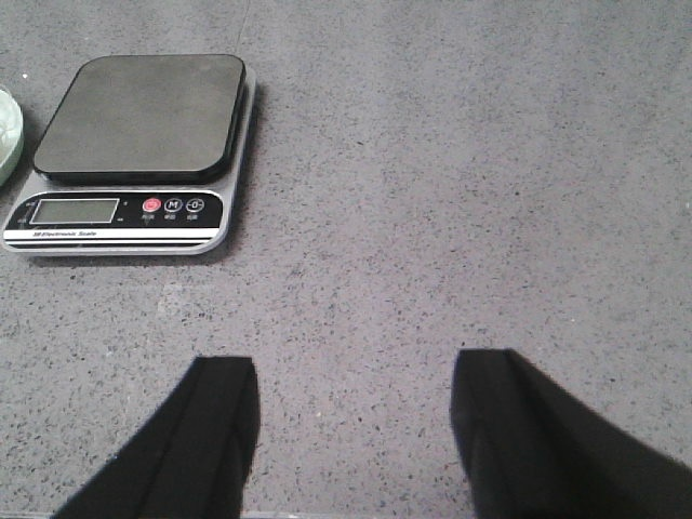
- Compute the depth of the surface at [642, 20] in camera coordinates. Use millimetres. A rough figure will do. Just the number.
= 529
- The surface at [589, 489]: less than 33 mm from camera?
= nope
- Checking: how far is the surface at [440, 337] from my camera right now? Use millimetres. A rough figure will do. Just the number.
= 315
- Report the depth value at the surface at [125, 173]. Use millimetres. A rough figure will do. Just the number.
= 362
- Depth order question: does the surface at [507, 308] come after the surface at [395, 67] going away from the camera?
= nope
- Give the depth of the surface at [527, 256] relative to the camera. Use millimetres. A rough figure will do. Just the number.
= 351
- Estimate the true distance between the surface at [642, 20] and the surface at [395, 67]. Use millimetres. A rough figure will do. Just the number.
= 257
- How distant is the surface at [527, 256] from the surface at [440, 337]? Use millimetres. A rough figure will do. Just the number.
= 87
